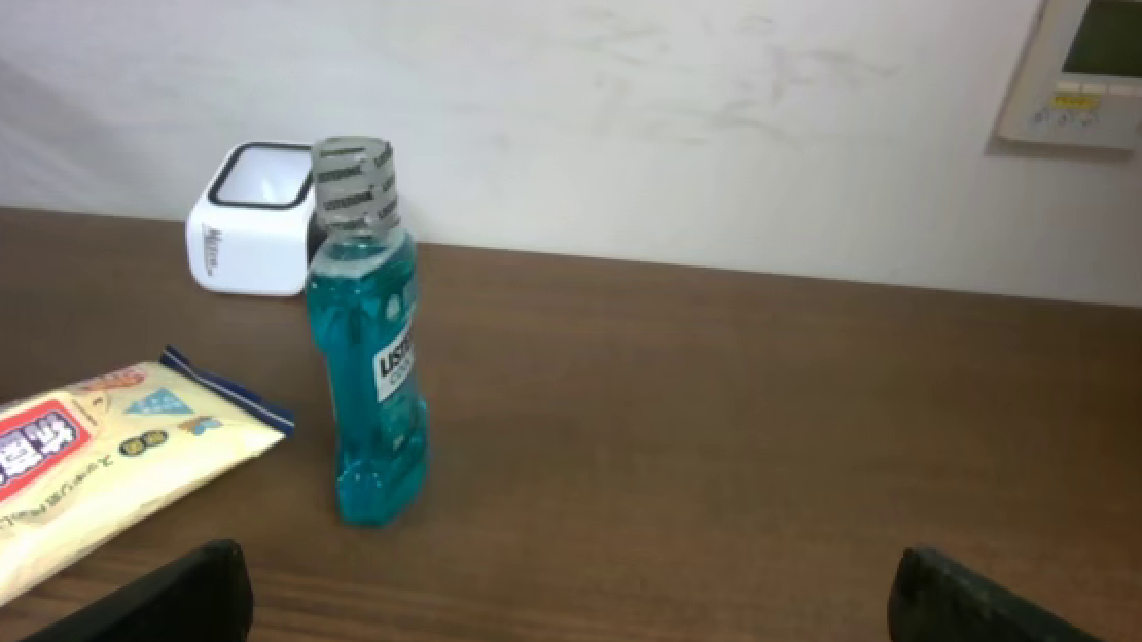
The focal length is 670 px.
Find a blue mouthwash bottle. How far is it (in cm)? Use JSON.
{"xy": [361, 293], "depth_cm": 26.6}
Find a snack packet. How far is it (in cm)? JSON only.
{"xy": [54, 468], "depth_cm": 29.1}
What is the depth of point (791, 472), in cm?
38.4
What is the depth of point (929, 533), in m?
0.350
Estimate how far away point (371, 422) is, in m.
0.298
